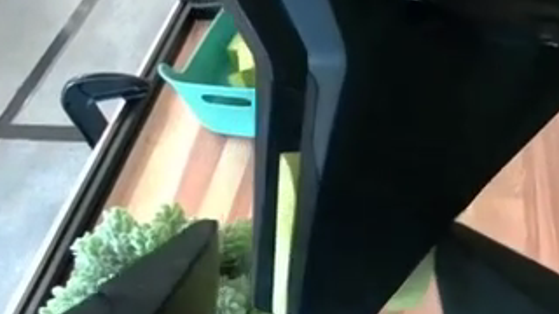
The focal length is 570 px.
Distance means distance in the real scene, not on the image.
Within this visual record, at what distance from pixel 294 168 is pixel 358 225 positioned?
0.089 feet

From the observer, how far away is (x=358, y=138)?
0.289 ft

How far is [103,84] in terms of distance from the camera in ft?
1.885

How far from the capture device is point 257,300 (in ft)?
0.449

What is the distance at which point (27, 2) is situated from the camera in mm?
2807

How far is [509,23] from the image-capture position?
0.084m

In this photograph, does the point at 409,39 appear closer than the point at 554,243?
Yes

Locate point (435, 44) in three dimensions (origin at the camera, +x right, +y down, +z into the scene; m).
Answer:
(0.023, -0.017, 0.084)

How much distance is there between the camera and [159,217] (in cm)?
34.2

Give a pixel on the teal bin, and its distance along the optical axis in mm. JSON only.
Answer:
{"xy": [219, 91], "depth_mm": 471}

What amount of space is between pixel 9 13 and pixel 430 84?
3.082m

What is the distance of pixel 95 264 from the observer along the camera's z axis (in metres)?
0.304

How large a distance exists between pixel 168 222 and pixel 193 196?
0.172 meters

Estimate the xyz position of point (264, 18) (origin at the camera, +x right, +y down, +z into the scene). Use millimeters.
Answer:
(-3, -31, 125)

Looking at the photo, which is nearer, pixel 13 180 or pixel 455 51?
pixel 455 51

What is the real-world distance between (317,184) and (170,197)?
429 millimetres

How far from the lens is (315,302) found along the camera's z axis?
0.102 meters

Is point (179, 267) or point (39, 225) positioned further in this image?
point (39, 225)
